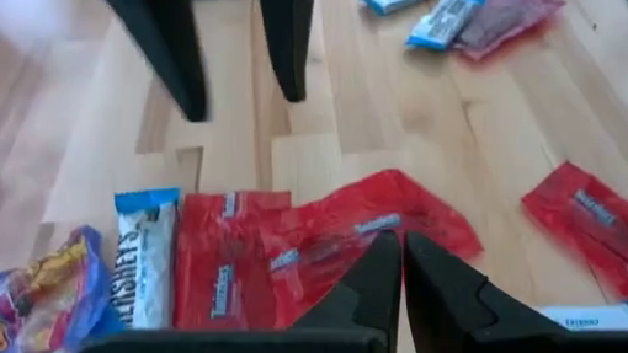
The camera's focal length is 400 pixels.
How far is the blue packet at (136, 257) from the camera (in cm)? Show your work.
Real size ≈ 2.8 cm
Opposite edges: (116, 256), (171, 259)
Size in the image = √((171 - 116)² + (259 - 256)²) = 55 px
Distance = focal length · real size / size in the image = 400 · 2.8 / 55 = 20.4 cm
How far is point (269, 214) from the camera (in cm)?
22.4
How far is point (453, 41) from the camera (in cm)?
31.2
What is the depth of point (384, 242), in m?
0.096
